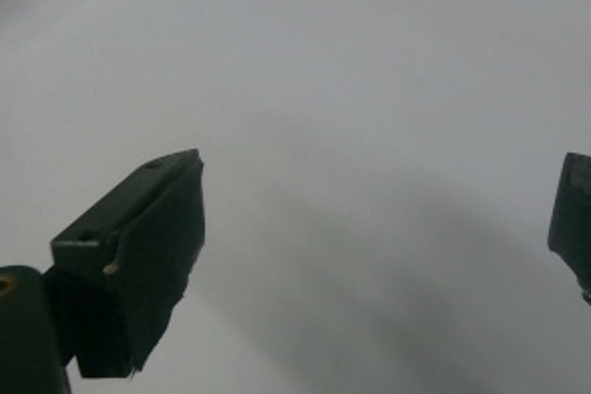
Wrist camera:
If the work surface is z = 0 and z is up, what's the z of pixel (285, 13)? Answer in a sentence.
It's 0.0 cm up.
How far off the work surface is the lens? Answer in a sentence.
It's 19.1 cm up.
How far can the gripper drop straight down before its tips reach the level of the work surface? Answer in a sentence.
The drop is 9.3 cm.
